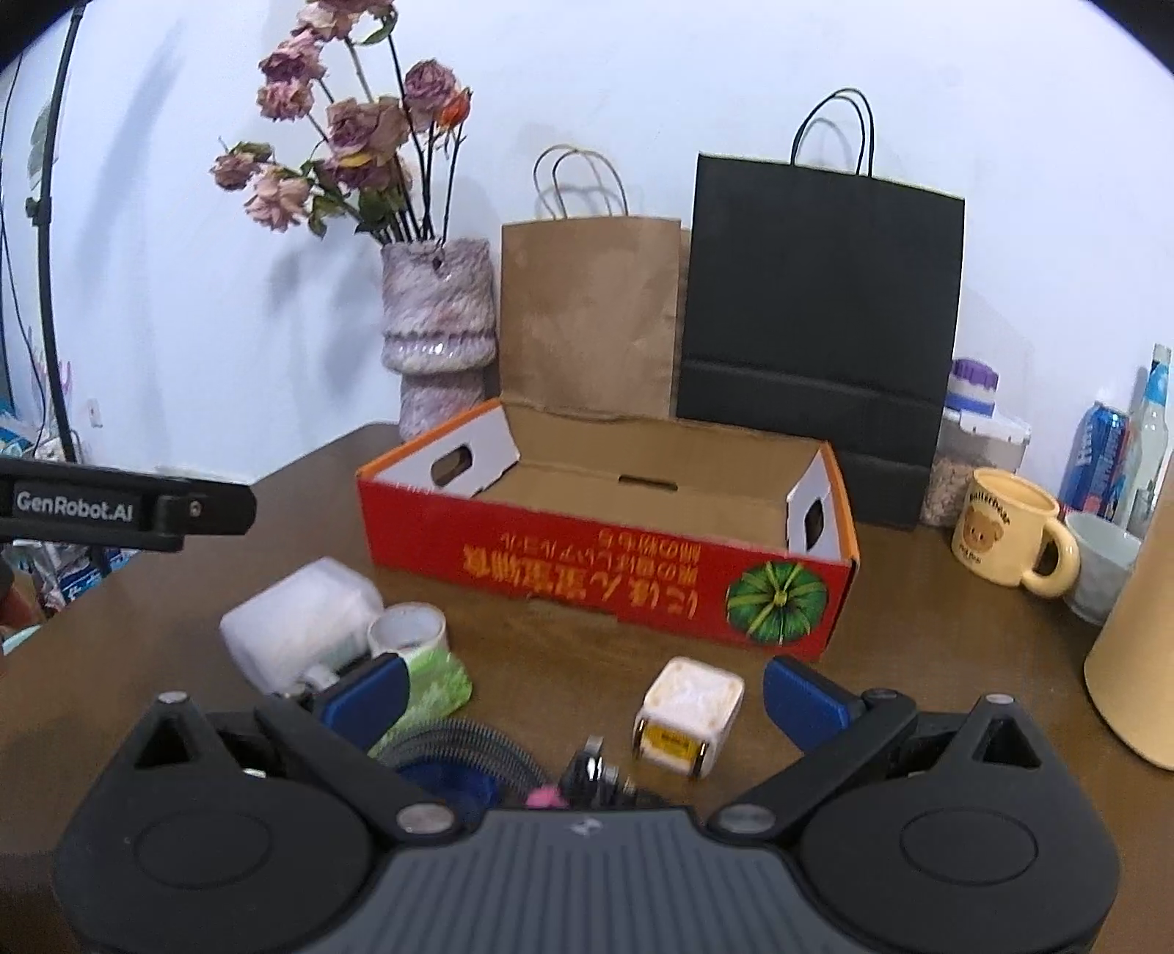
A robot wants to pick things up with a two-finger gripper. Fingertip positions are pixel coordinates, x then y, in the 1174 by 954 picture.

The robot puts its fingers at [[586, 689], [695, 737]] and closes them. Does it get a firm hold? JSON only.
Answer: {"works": false, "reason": "finger_hits_object"}

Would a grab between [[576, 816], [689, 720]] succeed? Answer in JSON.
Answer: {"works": false, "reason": "finger_hits_object"}

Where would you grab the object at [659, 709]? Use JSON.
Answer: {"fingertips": [[630, 710], [744, 753]]}

